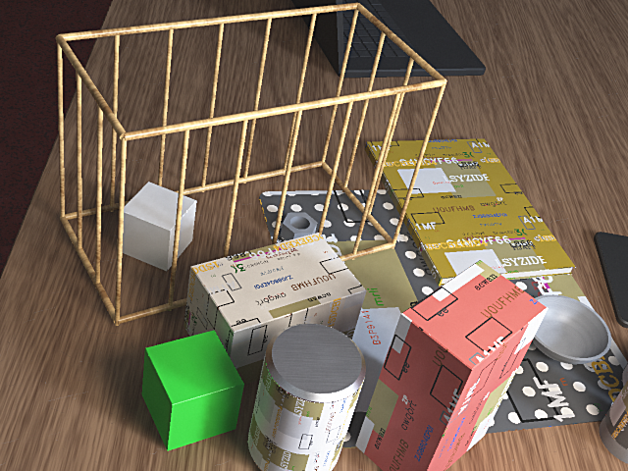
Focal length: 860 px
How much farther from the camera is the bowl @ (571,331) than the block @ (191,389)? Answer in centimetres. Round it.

20

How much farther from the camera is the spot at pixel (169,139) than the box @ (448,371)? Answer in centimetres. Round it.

39

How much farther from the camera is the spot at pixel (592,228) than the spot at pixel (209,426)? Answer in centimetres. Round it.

32

